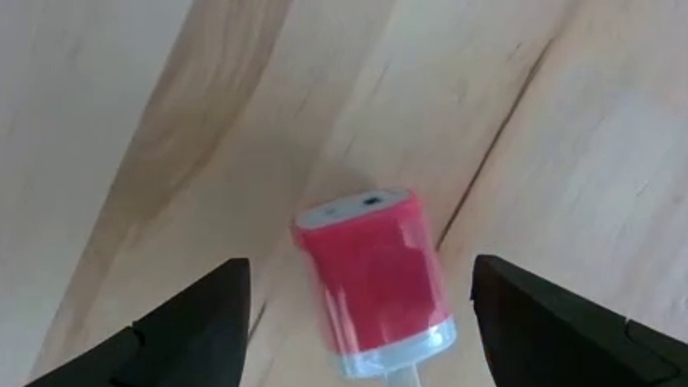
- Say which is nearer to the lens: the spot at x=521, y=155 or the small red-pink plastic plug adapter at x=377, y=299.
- the small red-pink plastic plug adapter at x=377, y=299
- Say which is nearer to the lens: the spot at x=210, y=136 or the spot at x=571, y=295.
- the spot at x=571, y=295
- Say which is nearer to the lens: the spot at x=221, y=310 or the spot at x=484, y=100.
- the spot at x=221, y=310
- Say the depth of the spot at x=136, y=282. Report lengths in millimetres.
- ~132 mm
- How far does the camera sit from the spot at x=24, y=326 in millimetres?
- ~131 mm
